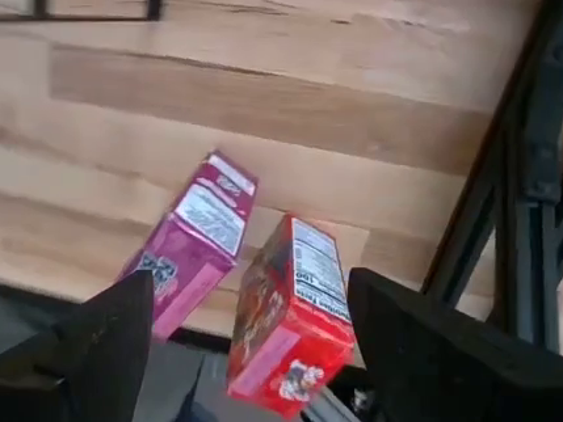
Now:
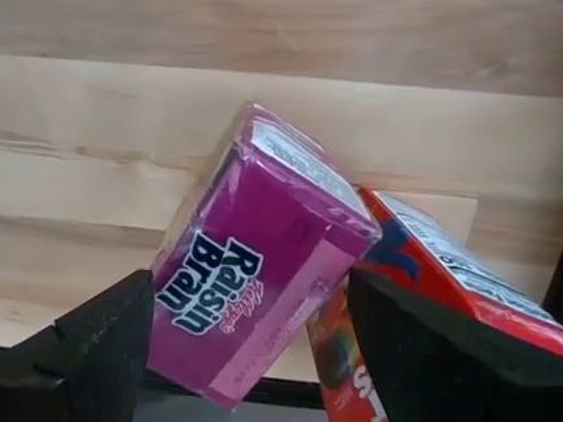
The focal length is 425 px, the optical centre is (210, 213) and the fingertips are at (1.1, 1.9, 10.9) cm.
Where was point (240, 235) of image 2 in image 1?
[166, 255]
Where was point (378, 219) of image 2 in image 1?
[284, 239]
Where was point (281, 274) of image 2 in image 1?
[186, 277]
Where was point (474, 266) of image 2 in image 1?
[317, 280]
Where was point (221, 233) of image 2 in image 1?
[156, 253]
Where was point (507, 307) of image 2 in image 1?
[316, 307]
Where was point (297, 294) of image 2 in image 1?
[193, 288]
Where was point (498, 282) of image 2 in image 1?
[325, 291]
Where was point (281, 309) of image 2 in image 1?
[185, 295]
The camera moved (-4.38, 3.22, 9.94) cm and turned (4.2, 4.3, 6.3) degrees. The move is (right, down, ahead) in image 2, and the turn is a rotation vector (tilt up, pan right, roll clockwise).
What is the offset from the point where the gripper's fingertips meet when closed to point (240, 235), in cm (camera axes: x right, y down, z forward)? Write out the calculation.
In image 1: (166, 255)
Lens distortion: small
With the camera's turn undone = (166, 255) rotated by (-4.2, -4.3, -6.3) degrees = (140, 294)
Disparity in x = 140 - 240 = -100 px
Pixels from centre = 140 - 210 = -70 px
Depth = (focal length * move right - pixels from centre * move ahead) / disparity = (425 * (-4.38) - (-70) * 9.94) / (-100) = (-1861.5 - (-695.8)) / (-100) = -1165.7 / (-100) = 11.7 cm
Right of the camera = (x - centre x) * depth / focal length = (240 - 210) * 11.7 / 425 = 0.8 cm
Down from the camera = (y - centre y) * depth / focal length = (235 - 213) * 11.7 / 425 = 0.6 cm
Offset = (right, down, depth) - fingertips = (0.8, 0.6, 11.7) - (1.1, 1.9, 10.9) = (-0.3, -1.3, 0.8) cm
Would closing now pinch that exact spot? maybe
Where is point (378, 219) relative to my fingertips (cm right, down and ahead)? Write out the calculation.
In image 1: (284, 239)
Lens distortion: small
With the camera's turn undone = (284, 239) rotated by (-4.2, -4.3, -6.3) degrees = (256, 263)
Disparity in x = 256 - 378 = -122 px
Pixels from centre = 256 - 210 = 46 px
Depth = (focal length * move right - pixels from centre * move ahead) / disparity = (425 * (-4.38) - 46 * 9.94) / (-122) = (-1861.5 - 457.24) / (-122) = -2318.74 / (-122) = 19.0 cm
Right of the camera = (x - centre x) * depth / focal length = (378 - 210) * 19.0 / 425 = 7.5 cm
Down from the camera = (y - centre y) * depth / focal length = (219 - 213) * 19.0 / 425 = 0.3 cm
Offset = (right, down, depth) - fingertips = (7.5, 0.3, 19.0) - (1.1, 1.9, 10.9) = (6.4, -1.6, 8.1) cm
Would closing now pinch that exact spot? no
